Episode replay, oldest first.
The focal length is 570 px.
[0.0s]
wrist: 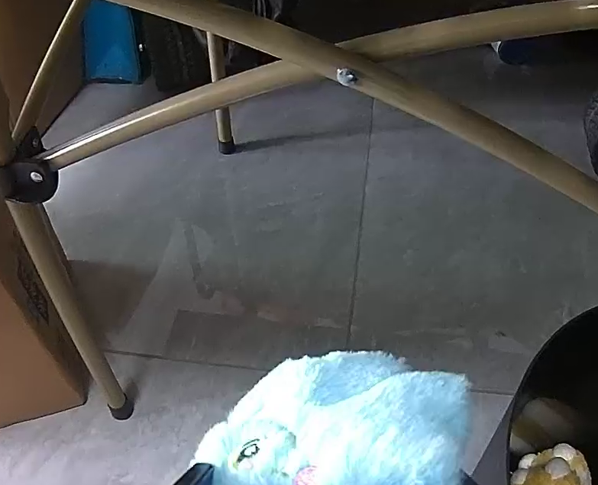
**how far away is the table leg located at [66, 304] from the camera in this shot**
Approx. 40.7 centimeters.

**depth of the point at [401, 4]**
Approx. 119.4 centimeters.

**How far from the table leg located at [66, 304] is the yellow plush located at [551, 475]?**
Approx. 38.0 centimeters.

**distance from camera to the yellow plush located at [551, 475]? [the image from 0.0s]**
Approx. 35.1 centimeters.

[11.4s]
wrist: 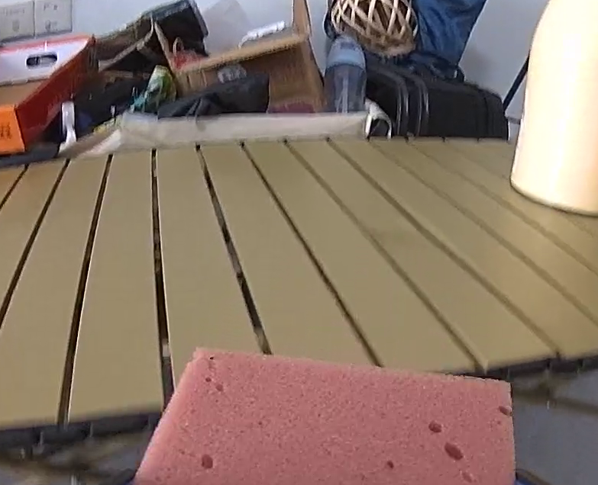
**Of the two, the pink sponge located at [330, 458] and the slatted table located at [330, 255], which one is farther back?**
The slatted table.

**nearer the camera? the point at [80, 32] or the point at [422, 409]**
The point at [422, 409].

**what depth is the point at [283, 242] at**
Approx. 48.0 centimeters.

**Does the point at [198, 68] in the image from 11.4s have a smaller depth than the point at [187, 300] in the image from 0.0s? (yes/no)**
No.

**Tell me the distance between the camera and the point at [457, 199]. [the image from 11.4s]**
Approx. 60.1 centimeters.

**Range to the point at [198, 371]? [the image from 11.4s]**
Approx. 16.0 centimeters.

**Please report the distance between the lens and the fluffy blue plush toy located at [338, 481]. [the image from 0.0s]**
Approx. 12.3 centimeters.

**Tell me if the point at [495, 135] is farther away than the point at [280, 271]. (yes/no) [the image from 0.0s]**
No.

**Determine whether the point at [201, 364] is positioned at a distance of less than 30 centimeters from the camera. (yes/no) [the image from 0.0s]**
No.

